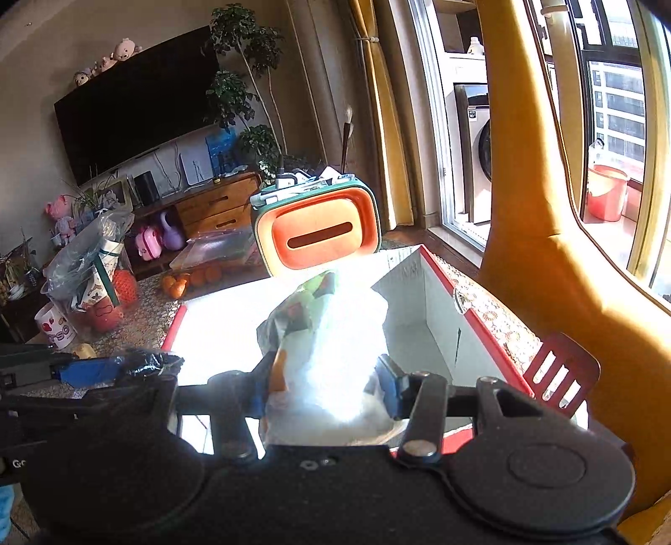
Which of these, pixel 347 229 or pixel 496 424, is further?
pixel 347 229

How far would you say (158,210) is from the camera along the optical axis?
64.25 inches

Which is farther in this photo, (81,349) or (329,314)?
(81,349)

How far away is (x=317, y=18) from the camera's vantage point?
1179 millimetres

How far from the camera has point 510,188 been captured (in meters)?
0.478

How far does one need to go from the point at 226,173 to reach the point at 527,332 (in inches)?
73.68

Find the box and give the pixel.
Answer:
[427, 302]

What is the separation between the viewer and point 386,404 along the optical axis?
101 mm

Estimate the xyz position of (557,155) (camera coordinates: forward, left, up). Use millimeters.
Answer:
(390, -388, 222)

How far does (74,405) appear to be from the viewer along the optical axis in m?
0.101

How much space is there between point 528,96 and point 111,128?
216.3 cm

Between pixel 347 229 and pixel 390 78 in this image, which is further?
pixel 390 78

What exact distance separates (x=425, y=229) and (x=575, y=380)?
1.587 meters

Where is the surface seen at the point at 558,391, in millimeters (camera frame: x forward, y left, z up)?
(172, -167, -77)

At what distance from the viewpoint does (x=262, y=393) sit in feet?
0.312

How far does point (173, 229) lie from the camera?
67.11 inches

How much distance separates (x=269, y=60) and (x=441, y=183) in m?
1.187

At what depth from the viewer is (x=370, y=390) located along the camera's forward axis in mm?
103
